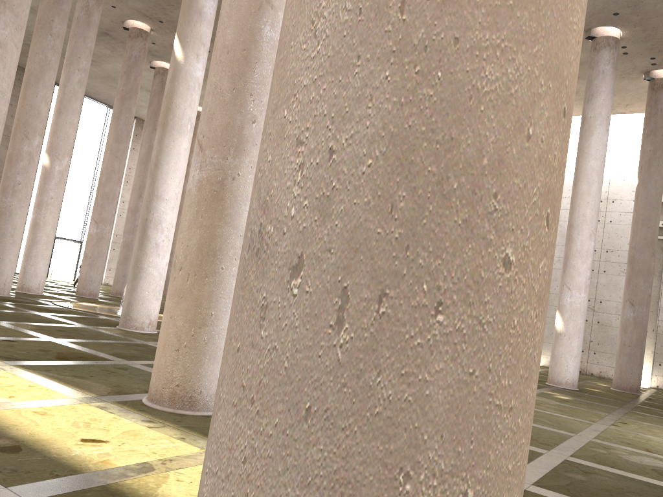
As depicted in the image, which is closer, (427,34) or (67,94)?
(427,34)

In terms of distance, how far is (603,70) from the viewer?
660 inches

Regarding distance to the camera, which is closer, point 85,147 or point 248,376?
point 248,376

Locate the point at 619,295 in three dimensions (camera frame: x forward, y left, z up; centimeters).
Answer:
(2327, -1169, -190)

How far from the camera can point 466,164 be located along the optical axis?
3.82ft

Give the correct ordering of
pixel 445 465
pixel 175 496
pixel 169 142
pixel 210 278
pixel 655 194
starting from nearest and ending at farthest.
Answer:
pixel 445 465
pixel 175 496
pixel 210 278
pixel 169 142
pixel 655 194

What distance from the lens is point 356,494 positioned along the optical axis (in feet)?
3.61

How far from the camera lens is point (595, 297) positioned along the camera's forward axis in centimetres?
2374

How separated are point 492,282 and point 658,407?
16366 millimetres

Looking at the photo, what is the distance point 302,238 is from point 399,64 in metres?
0.41

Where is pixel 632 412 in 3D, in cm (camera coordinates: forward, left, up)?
(1265, -664, -362)

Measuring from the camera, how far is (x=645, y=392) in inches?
764

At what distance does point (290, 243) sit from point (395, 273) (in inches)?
9.5

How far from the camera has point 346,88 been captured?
3.99 feet

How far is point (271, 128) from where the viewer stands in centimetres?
138

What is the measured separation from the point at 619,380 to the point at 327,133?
19698 millimetres

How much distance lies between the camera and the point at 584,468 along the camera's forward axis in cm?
630

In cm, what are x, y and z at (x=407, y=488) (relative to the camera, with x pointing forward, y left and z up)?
(111, -15, -46)

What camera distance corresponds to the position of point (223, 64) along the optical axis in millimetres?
6177

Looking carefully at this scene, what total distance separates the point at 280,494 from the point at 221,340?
5022 mm

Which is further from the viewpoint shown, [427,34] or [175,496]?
[175,496]

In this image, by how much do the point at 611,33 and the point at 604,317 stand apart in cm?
1153

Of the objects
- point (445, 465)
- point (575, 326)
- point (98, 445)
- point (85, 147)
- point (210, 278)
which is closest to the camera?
point (445, 465)
